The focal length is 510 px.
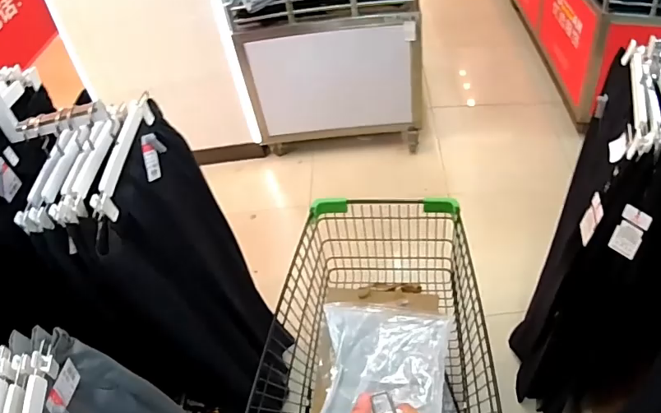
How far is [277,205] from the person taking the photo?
7.821ft

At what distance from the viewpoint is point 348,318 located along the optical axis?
1282 millimetres

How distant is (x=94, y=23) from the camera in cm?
193.0

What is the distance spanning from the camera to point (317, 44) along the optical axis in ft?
6.48

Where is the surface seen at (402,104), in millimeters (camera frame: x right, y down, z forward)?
(308, -447, 2147)

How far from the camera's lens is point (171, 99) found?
7.544ft

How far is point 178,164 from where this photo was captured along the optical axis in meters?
1.06

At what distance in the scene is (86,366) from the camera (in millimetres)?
683

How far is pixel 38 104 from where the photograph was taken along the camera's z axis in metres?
0.87

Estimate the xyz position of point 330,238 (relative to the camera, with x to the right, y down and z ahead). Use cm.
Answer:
(-0.1, 8.1, 126.7)

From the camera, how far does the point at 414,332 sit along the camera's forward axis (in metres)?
1.26

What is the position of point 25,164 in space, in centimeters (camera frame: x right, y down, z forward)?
(-60.0, -9.2, 85.2)
